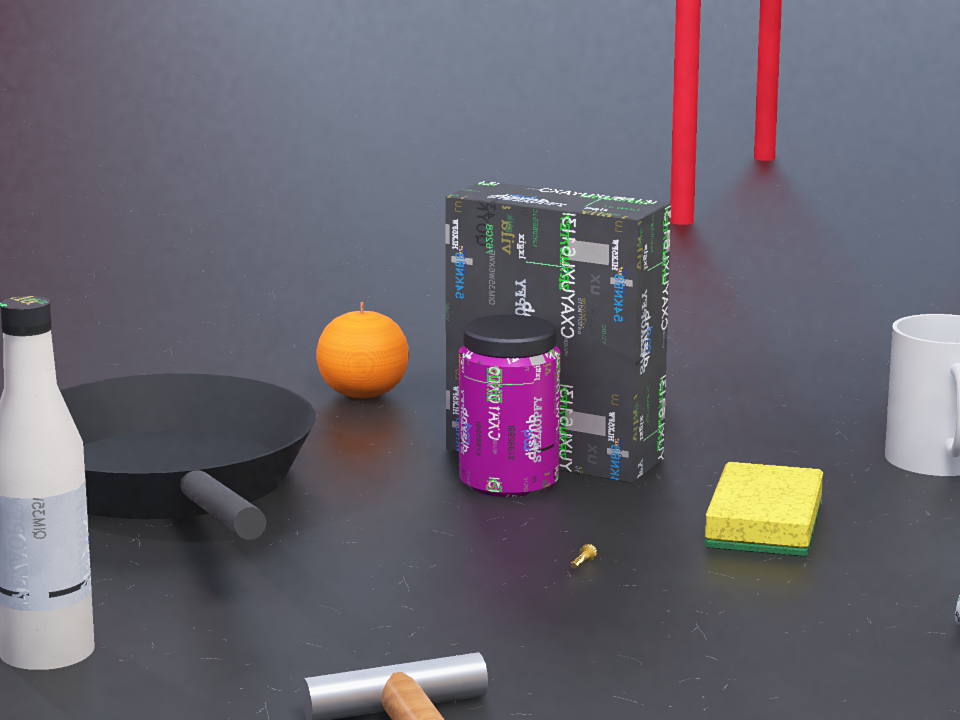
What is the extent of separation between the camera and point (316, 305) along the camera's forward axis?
216.0 centimetres

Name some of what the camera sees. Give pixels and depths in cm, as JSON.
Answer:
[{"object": "box", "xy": [589, 304], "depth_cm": 165.5}, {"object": "bolt", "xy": [585, 555], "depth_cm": 152.0}]

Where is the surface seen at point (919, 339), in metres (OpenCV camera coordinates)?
(0.340, -0.016, 1.675)

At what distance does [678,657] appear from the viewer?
1.378 meters

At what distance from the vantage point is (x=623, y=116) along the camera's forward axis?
3114 mm

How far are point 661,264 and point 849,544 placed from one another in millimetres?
266

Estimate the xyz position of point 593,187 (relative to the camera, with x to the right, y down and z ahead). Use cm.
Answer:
(14.0, -21.3, 267.2)

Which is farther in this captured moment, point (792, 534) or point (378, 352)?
point (378, 352)

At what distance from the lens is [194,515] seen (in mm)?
1611

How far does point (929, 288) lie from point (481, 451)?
0.759m

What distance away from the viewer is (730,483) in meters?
1.603

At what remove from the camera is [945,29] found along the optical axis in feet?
12.831

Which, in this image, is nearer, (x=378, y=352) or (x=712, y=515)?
(x=712, y=515)

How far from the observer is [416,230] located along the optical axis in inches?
96.82

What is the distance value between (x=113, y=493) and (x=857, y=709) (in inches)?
22.87

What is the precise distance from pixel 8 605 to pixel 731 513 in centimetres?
51.4

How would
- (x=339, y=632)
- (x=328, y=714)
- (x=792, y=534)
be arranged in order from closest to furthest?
(x=328, y=714), (x=339, y=632), (x=792, y=534)

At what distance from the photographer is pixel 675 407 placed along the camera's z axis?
6.090 feet
